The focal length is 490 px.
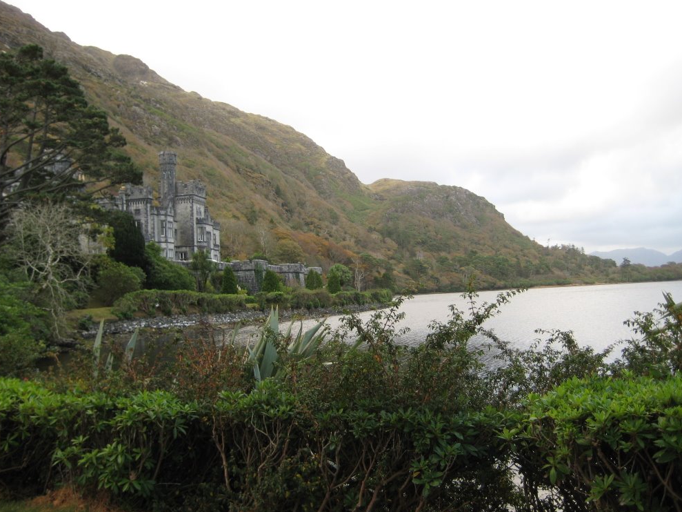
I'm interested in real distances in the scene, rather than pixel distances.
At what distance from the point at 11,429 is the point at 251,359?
221 centimetres

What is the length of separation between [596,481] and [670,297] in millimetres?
2018

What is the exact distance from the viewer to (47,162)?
23627mm

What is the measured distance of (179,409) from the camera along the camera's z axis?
3.87 meters

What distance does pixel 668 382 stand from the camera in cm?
279

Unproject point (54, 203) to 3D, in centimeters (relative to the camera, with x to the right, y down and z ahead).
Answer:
(-1379, -251, 2378)

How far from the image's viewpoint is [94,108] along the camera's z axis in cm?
2324

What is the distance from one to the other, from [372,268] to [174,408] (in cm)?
6951

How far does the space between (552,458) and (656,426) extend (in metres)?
0.57

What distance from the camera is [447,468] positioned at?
3.04 metres

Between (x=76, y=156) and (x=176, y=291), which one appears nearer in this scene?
(x=76, y=156)

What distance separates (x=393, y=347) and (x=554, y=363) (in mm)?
2253

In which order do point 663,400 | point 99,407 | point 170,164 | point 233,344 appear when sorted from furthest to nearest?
point 170,164 > point 233,344 > point 99,407 > point 663,400

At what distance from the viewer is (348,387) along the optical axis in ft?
11.9

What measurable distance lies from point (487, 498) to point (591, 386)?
1.04m

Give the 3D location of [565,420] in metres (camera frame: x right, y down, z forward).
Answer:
(1.23, 0.90, 2.70)

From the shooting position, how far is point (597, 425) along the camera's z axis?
2505mm

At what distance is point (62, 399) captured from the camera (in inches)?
170

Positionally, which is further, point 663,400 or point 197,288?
point 197,288

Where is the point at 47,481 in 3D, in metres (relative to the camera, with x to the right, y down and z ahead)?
(-2.64, 2.02, 4.44)

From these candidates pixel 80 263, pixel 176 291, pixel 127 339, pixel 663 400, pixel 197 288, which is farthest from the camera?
pixel 197 288

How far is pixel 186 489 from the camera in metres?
4.07

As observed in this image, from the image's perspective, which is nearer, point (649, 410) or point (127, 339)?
point (649, 410)
